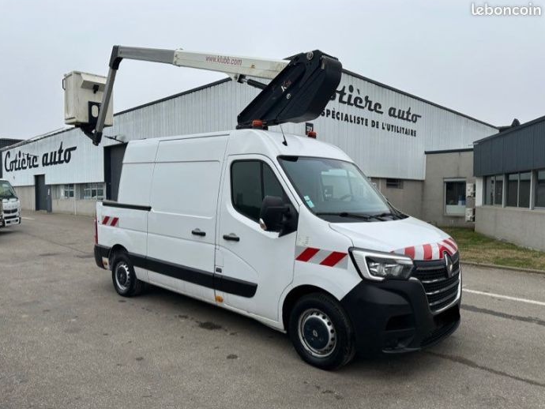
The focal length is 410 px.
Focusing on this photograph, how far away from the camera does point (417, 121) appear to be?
2142 cm

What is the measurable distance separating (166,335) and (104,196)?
2358 centimetres

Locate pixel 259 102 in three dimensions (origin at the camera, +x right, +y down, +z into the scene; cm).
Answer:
(-18, -139, 552)

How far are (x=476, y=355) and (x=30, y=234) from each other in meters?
16.3

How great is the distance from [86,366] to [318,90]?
3945 mm

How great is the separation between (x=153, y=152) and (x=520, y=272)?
796cm

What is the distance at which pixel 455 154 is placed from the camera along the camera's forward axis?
2066 centimetres

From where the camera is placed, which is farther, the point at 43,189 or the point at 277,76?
the point at 43,189

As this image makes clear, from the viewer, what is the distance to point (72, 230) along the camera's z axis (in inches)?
687

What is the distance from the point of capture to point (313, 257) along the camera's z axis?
12.9ft

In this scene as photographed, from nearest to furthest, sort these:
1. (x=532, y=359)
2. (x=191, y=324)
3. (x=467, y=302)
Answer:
(x=532, y=359) → (x=191, y=324) → (x=467, y=302)

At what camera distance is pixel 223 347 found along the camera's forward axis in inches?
177

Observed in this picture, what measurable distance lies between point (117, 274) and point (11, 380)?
308cm

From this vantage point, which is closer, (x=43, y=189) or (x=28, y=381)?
(x=28, y=381)

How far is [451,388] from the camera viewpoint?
12.0 feet

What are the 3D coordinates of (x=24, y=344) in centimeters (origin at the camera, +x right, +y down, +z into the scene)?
(-279, 158, 453)

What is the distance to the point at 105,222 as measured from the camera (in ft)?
22.7

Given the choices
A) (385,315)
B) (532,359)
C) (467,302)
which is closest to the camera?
(385,315)

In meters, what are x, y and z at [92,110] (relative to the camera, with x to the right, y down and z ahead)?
(-3.87, -2.02, 8.67)

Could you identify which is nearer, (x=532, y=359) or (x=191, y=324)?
(x=532, y=359)

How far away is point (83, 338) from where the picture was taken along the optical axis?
4742mm

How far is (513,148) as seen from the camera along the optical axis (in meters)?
13.1

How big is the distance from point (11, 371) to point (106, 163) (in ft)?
77.3
